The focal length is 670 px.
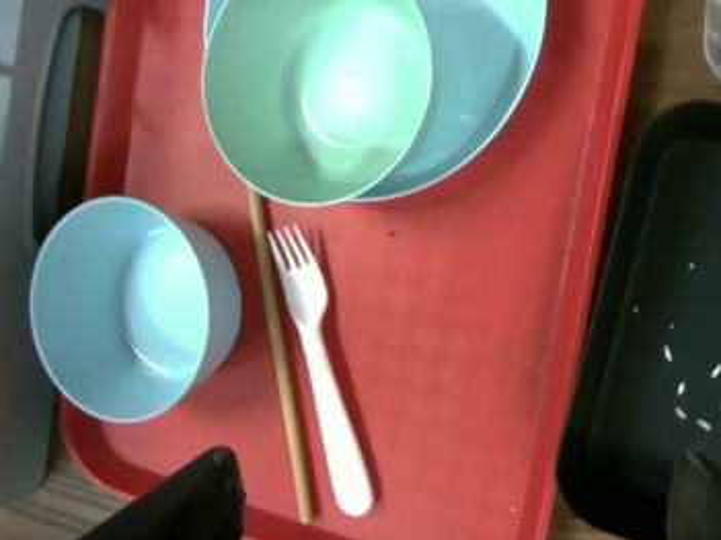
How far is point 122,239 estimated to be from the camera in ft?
1.320

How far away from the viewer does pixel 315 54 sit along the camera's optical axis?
360 mm

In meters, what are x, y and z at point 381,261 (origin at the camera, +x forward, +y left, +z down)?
(0.355, -0.012, -0.005)

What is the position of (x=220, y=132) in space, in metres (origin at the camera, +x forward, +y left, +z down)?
(0.339, 0.067, -0.068)

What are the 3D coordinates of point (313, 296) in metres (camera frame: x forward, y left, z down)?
(0.368, 0.024, 0.014)

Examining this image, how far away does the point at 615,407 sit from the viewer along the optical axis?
0.309 meters

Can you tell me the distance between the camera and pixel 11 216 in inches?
15.99

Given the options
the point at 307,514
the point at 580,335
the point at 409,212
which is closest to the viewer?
the point at 580,335

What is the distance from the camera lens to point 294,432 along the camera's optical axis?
37.8 centimetres

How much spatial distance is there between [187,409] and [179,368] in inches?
0.98

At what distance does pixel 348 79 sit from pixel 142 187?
0.147 meters

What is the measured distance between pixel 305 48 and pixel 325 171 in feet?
0.224

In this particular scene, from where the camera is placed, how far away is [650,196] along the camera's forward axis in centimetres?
29.4

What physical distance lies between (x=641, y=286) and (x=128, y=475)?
1.061 ft

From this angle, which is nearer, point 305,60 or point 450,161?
point 450,161

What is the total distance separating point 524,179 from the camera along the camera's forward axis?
319mm

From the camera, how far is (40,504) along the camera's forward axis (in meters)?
0.474

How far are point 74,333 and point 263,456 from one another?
12.8cm

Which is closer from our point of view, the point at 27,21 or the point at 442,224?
the point at 442,224

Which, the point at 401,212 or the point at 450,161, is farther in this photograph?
the point at 401,212

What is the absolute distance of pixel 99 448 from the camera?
0.439 m

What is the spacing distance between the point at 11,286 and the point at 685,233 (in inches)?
14.65

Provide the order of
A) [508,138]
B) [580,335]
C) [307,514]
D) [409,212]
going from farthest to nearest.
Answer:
[307,514]
[409,212]
[508,138]
[580,335]
